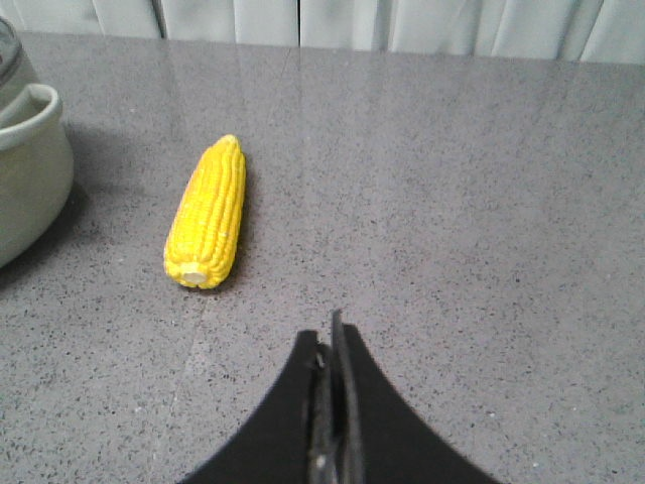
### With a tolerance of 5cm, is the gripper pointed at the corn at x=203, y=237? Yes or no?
no

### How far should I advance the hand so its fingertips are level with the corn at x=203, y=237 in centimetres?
23.6cm

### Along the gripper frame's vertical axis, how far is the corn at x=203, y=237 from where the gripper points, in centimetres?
6.0cm down

